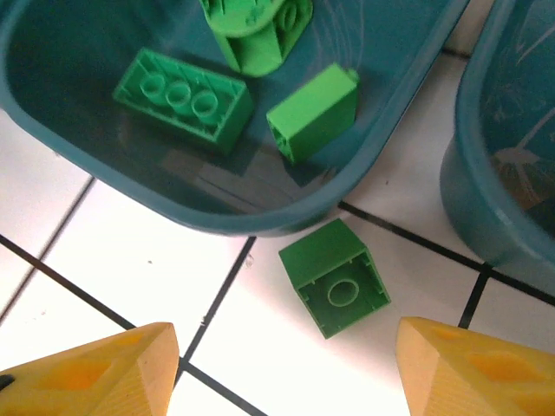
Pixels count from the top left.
Between point (478, 233) and the loose green brick at (334, 277), the distance is 5.5 cm.
Measured in 3D, the distance from point (501, 306) to point (166, 68) is 19.3 cm.
Along the camera's viewing axis, the loose green brick at (334, 277) is 13.5 cm out.
